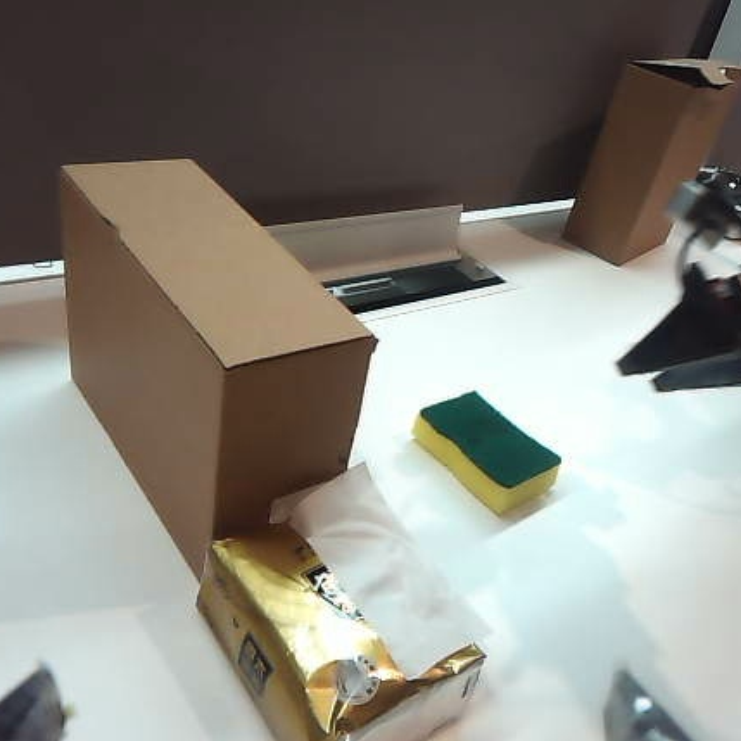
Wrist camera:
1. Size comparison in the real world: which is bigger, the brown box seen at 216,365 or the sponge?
brown box
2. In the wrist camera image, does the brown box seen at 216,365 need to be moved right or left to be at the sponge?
right
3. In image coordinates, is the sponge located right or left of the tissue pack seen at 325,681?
right
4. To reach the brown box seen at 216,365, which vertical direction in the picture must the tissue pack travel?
up
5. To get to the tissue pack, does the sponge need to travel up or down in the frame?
down
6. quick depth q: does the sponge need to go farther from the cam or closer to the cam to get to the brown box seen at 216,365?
closer
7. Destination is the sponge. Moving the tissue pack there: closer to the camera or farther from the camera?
farther
